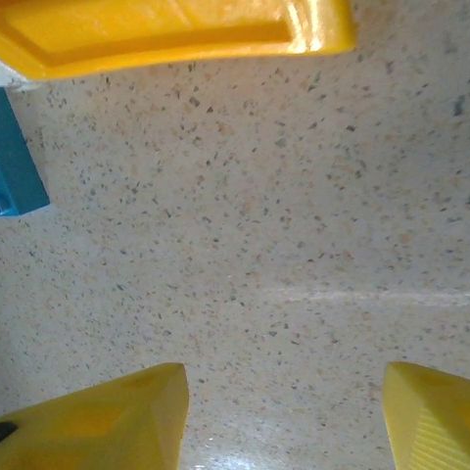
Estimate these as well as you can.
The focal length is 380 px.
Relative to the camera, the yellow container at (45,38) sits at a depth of 12 cm.
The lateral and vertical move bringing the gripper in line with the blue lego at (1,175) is 14 cm to the left and 2 cm up.
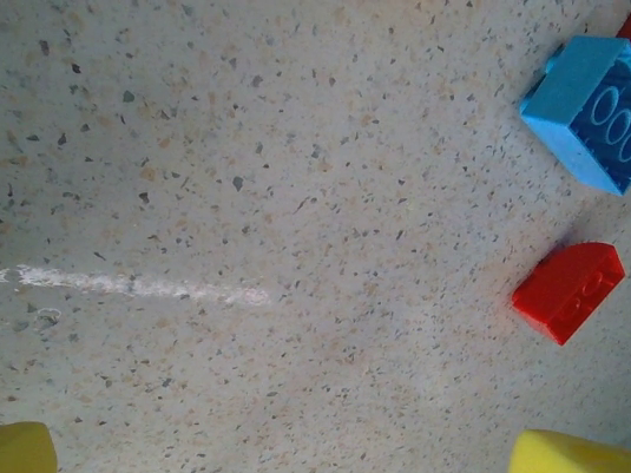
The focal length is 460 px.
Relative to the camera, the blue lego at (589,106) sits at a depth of 16 cm.
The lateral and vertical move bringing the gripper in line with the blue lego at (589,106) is 11 cm to the right and 6 cm up.
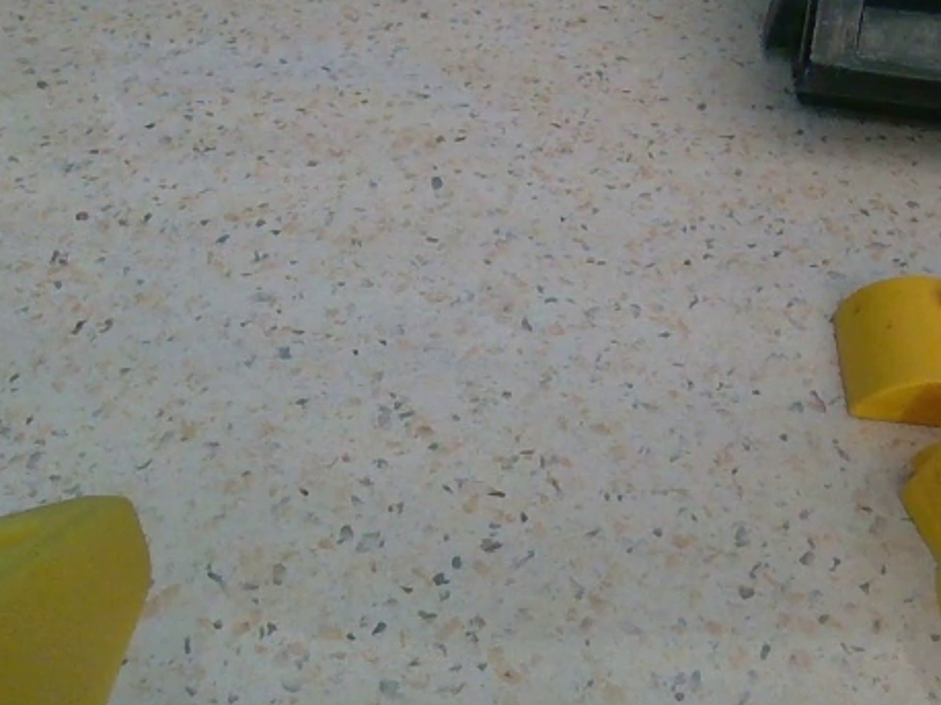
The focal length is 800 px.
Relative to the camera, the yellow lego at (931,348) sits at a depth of 18 cm.
